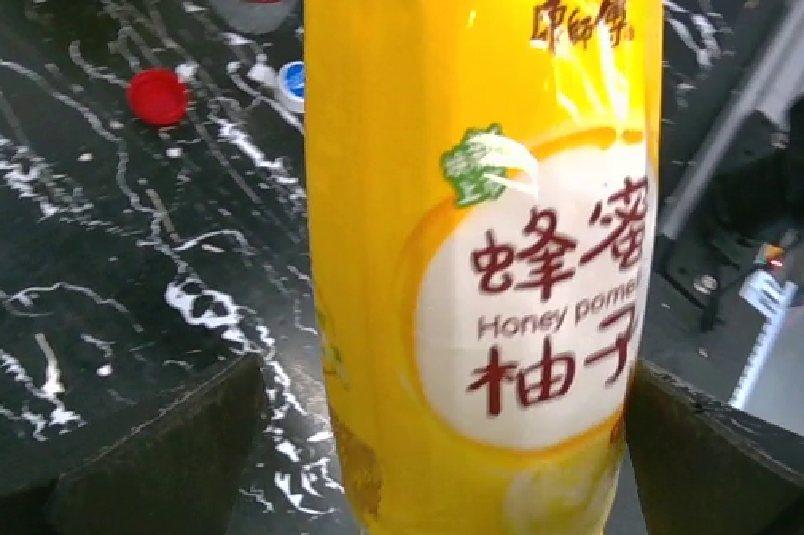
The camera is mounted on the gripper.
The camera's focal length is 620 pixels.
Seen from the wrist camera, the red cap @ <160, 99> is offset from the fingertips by 7 inches left.
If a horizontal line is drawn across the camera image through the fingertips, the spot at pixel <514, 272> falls above it.
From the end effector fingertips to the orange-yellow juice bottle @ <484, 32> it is 3 inches.
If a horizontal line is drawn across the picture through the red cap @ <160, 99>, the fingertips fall below it.
